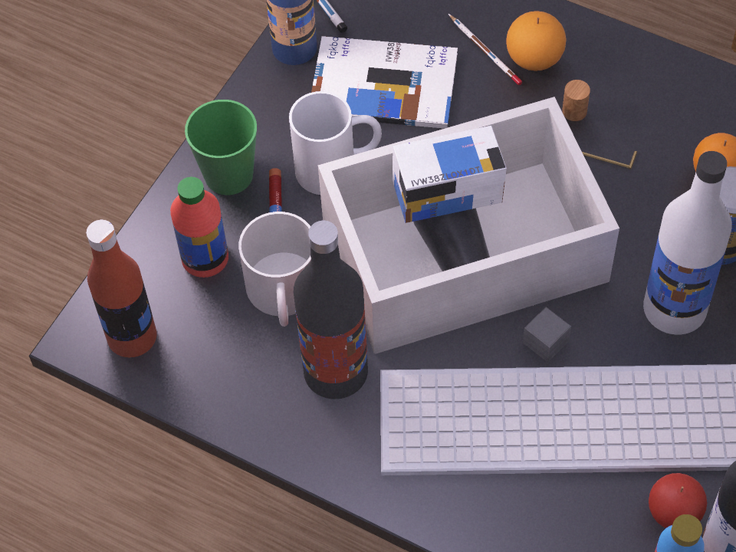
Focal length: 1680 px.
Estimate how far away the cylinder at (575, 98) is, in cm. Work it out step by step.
Physical size ≈ 5.4 cm
Opposite edges: (573, 120), (578, 79)
Apparent size = √((578 - 573)² + (120 - 79)²) = 41 px
Distance from the camera = focal length × physical size / apparent size = 1680 × 5.4 / 41 = 221.3 cm
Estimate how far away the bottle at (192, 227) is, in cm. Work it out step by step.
Physical size ≈ 5.6 cm
Opposite edges: (175, 231), (221, 222)
Apparent size = √((221 - 175)² + (231 - 222)²) = 47 px
Distance from the camera = focal length × physical size / apparent size = 1680 × 5.6 / 47 = 200.2 cm
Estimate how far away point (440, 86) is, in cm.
217.7
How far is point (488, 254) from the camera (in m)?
2.00
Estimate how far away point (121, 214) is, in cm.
285.8
